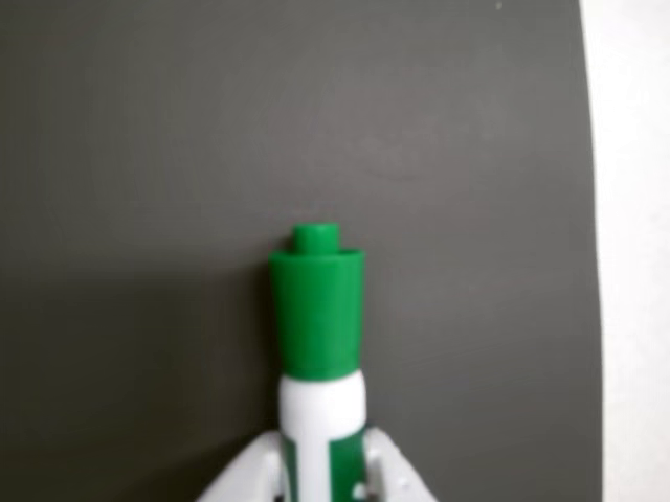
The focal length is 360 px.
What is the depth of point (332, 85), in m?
0.08
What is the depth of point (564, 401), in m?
0.10
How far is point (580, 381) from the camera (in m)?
0.10
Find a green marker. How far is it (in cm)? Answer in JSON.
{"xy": [317, 276], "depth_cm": 6.9}
